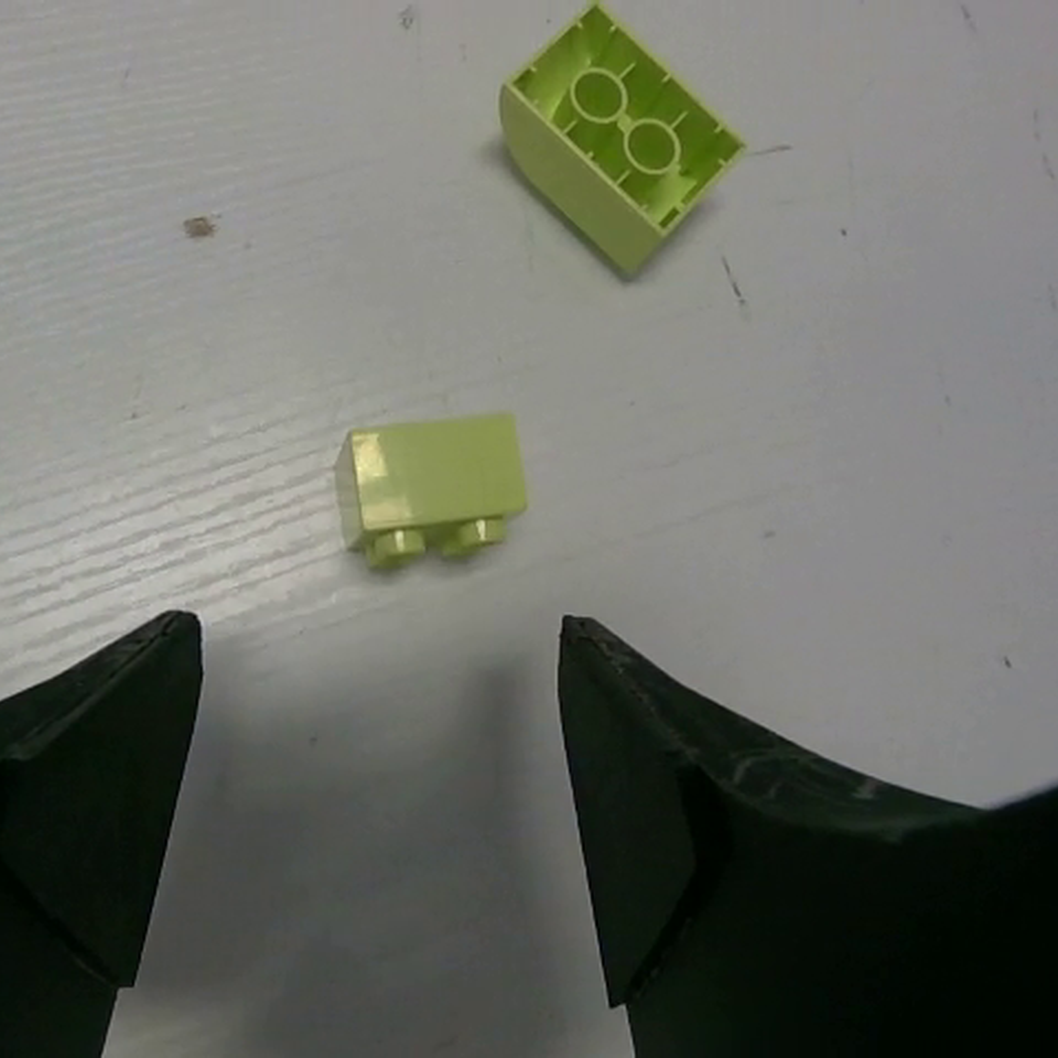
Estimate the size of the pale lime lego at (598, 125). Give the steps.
True size ≈ 4.7 cm
Edge pixels: (530, 61), (687, 210)
Apparent size = √((687 − 530)² + (210 − 61)²) = 216 px
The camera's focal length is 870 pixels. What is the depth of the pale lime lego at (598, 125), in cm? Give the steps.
Distance from the camera = focal length × true size / apparent size = 870 × 4.7 / 216 = 18.9 cm
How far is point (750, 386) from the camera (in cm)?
20.8
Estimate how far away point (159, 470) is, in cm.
18.2
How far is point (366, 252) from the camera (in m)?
0.196
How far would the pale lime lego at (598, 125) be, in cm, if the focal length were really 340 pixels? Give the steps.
Distance from the camera = focal length × true size / apparent size = 340 × 4.7 / 216 = 7.4 cm
